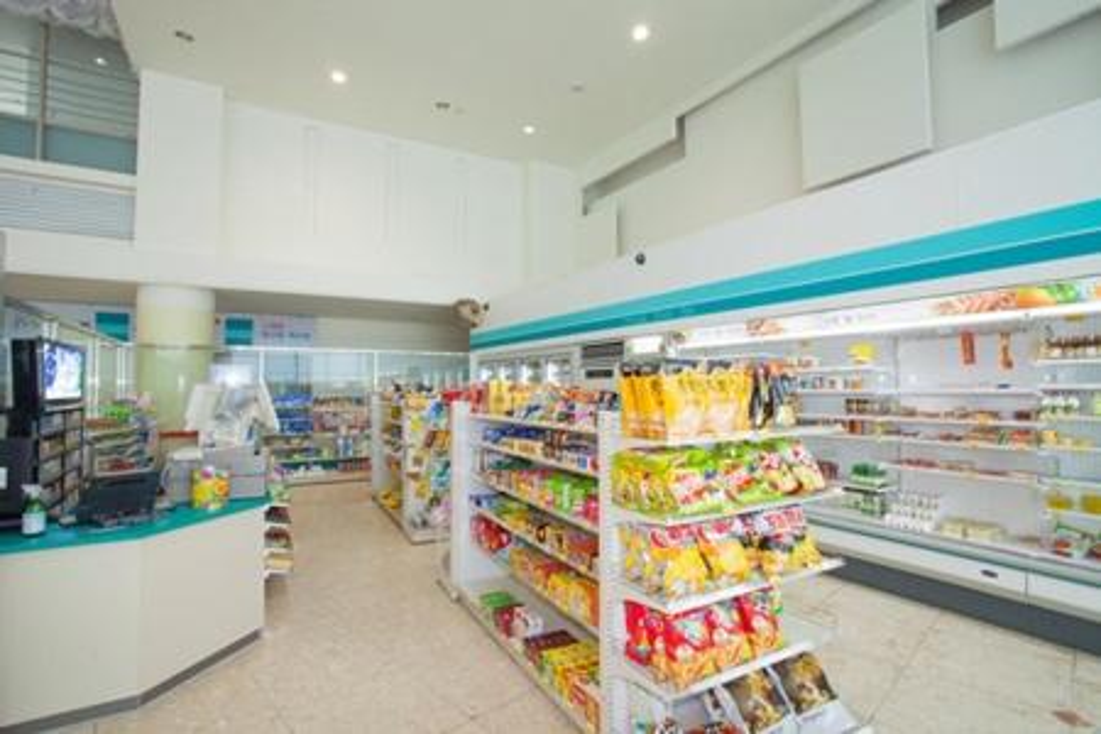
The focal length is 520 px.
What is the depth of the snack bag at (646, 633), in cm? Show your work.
Edges: (643, 604), (643, 666)
Real size ≈ 24.6 cm
Size in pixels = 666 - 604 = 62 px
Distance from the camera = focal length × real size / size in pixels = 520 × 24.6 / 62 = 206.3 cm
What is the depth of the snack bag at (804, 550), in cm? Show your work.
Edges: (806, 528), (805, 569)
Real size ≈ 17.7 cm
Size in pixels = √((806 - 805)² + (569 - 528)²) = 41 px
Distance from the camera = focal length × real size / size in pixels = 520 × 17.7 / 41 = 224.5 cm
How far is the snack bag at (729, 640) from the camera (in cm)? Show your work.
Edges: (722, 602), (734, 666)
Real size ≈ 26.1 cm
Size in pixels = √((734 - 722)² + (666 - 602)²) = 65 px
Distance from the camera = focal length × real size / size in pixels = 520 × 26.1 / 65 = 208.8 cm
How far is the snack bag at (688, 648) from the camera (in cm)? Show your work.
Edges: (689, 611), (689, 684)
Real size ≈ 27.7 cm
Size in pixels = 684 - 611 = 73 px
Distance from the camera = focal length × real size / size in pixels = 520 × 27.7 / 73 = 197.3 cm
